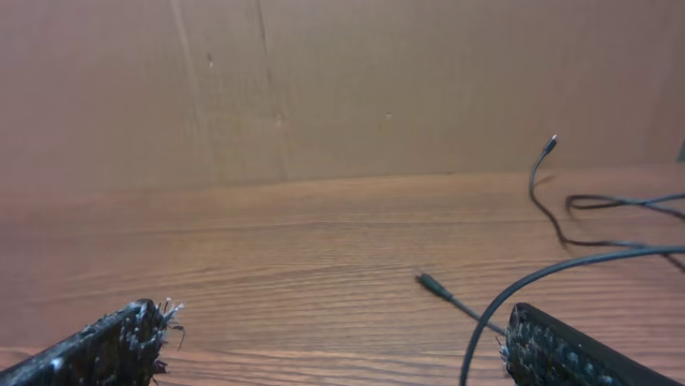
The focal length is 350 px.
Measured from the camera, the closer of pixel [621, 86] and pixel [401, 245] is pixel [401, 245].
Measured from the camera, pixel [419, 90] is 55.9 centimeters away.
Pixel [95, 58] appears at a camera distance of 58.9 centimeters.
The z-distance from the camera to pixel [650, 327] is 29.1 centimeters.
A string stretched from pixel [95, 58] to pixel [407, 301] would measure 63.9 centimeters.
